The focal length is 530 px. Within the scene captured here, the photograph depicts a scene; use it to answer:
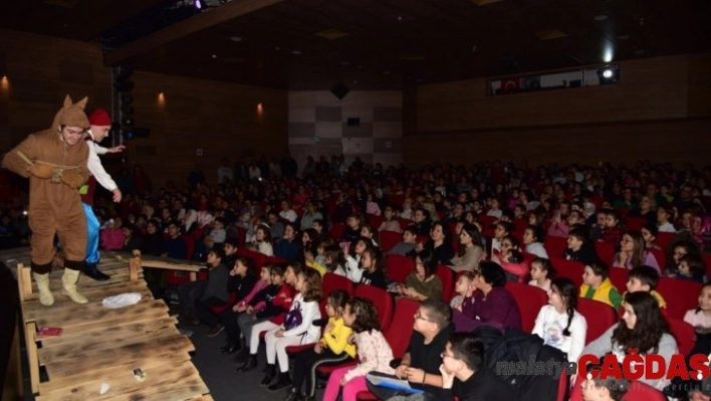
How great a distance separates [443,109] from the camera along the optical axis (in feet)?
53.0

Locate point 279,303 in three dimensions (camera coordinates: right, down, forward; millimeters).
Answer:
(-736, 995, 5148)

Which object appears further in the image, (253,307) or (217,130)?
(217,130)

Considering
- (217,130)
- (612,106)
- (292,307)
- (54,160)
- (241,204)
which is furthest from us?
(217,130)

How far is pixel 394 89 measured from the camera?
17359 mm

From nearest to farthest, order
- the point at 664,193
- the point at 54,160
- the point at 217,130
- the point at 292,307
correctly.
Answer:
the point at 54,160, the point at 292,307, the point at 664,193, the point at 217,130

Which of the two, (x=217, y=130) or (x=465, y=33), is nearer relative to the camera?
(x=465, y=33)

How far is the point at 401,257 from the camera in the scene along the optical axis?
6141 millimetres

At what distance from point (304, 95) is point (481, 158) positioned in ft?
20.1

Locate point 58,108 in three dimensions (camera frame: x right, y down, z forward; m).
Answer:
(-6.62, -2.06, 11.83)

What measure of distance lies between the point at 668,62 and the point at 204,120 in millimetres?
12154

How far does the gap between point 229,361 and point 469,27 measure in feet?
23.3

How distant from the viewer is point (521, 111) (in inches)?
582

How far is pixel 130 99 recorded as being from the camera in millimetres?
11320

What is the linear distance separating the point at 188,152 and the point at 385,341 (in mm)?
12582

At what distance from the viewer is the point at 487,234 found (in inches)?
302

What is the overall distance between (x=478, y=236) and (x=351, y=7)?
14.1ft

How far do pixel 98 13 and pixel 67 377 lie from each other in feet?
27.4

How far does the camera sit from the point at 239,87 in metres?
16.2

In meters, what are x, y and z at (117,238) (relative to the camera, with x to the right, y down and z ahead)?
(-3.62, 0.58, 8.08)

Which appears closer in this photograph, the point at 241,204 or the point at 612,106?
the point at 241,204

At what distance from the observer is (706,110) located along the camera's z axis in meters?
12.2

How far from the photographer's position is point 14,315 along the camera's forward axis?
5.33 meters
